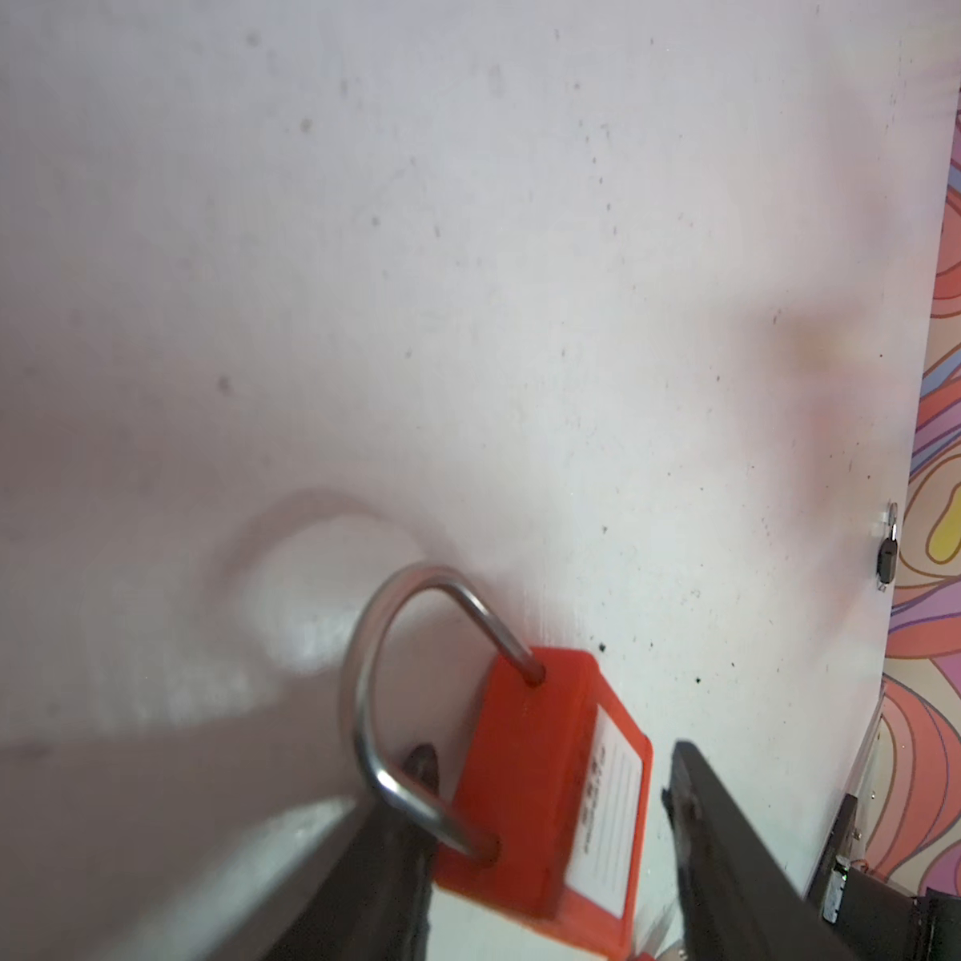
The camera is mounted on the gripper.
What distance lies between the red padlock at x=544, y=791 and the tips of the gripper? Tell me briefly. The red padlock at x=544, y=791 is located 0.3 cm from the end effector's fingertips.
